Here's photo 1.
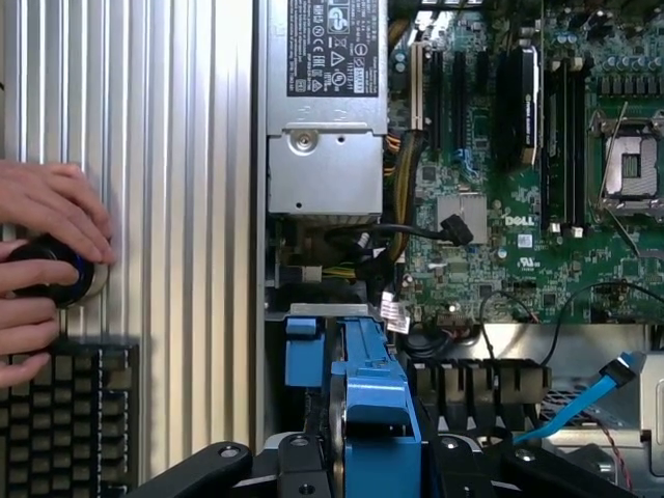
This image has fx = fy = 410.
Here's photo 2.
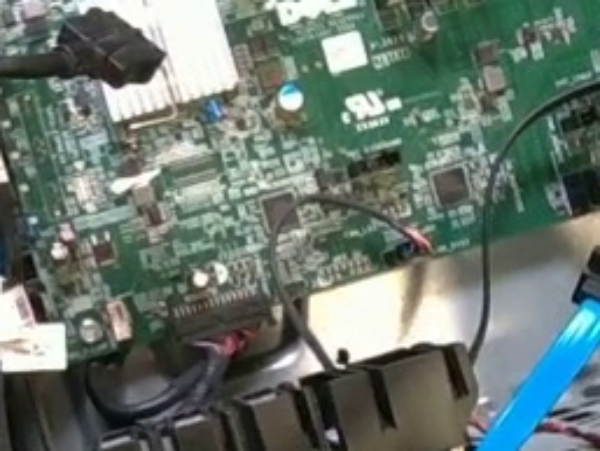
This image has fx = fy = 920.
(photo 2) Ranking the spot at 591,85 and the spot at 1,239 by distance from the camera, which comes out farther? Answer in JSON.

{"result": "spot at 591,85"}

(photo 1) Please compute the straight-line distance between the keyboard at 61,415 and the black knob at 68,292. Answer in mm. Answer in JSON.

{"result_mm": 110}

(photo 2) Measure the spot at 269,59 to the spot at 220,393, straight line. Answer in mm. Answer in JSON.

{"result_mm": 116}

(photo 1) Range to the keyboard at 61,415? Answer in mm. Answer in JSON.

{"result_mm": 358}

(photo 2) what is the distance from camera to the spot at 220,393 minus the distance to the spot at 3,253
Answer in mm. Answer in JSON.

{"result_mm": 77}

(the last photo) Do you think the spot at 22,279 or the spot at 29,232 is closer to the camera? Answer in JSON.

{"result": "spot at 22,279"}

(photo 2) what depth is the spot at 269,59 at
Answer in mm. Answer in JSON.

{"result_mm": 323}

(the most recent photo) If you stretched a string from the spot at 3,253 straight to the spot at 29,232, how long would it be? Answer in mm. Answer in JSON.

{"result_mm": 51}

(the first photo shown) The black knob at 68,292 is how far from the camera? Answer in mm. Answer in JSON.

{"result_mm": 361}

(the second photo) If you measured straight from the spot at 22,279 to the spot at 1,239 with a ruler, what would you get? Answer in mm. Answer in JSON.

{"result_mm": 14}

